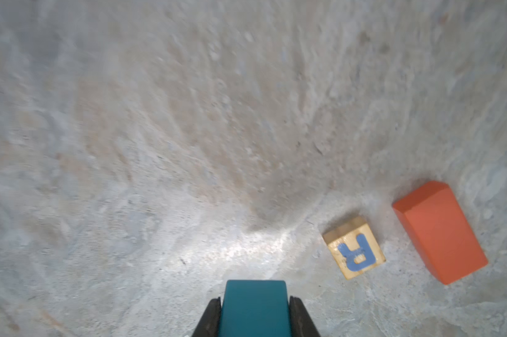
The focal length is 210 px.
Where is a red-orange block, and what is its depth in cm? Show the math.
Position in the image: (428, 211)
Endpoints: (416, 189), (465, 275)
Size in pixels = √((465 - 416)² + (275 - 189)²) = 99 px
Actual size ≈ 6.2 cm
Distance from the camera = focal length × actual size / size in pixels = 210 × 6.2 / 99 = 13.2 cm
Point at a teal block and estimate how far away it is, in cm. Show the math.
Position in the image: (255, 327)
Endpoints: (220, 321), (289, 321)
Size in pixels = 289 - 220 = 69 px
Actual size ≈ 2.7 cm
Distance from the camera = focal length × actual size / size in pixels = 210 × 2.7 / 69 = 8.2 cm
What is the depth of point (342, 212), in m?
0.150
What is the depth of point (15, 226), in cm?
17.3
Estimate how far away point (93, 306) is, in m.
0.187
